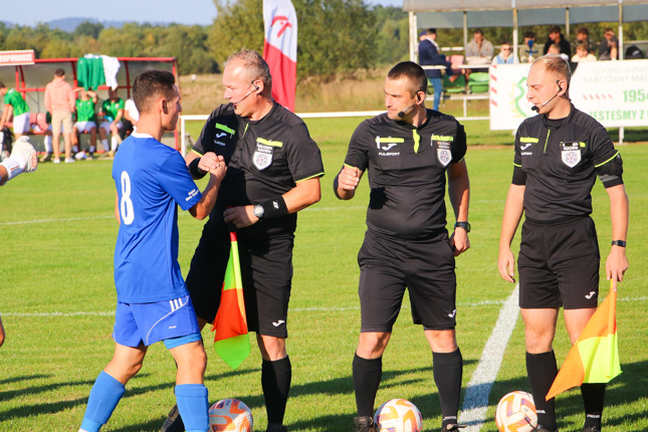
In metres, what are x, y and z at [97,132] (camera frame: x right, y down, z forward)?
(-7.37, -2.74, 55.37)

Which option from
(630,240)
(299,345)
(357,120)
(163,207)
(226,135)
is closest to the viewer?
(163,207)

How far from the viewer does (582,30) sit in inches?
1914

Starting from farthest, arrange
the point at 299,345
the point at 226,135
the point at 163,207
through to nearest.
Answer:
the point at 299,345 > the point at 226,135 > the point at 163,207

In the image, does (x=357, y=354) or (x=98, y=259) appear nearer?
(x=357, y=354)

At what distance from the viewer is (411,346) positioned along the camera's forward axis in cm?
1462

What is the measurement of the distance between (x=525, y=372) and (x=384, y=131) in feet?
11.7

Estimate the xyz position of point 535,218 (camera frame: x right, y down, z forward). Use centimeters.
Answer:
(123, 1, 990)

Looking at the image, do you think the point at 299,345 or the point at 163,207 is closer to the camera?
the point at 163,207

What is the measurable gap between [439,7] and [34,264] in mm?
31964

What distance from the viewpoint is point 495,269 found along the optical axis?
67.4 feet

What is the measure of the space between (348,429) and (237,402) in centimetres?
74

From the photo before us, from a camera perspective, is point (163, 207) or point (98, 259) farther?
point (98, 259)

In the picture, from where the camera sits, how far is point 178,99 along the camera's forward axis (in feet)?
29.9

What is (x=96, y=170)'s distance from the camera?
45.8 m

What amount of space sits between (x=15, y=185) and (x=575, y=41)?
1178 inches

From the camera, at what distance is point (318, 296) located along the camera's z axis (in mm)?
18182

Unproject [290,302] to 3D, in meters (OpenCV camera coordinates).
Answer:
(-0.34, 0.90, 17.68)

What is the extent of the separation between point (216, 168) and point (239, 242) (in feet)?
3.77

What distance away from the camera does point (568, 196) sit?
9757 mm

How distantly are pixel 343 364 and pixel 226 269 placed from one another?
373cm

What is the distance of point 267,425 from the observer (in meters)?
10.3

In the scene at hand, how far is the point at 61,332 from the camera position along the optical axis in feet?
51.8
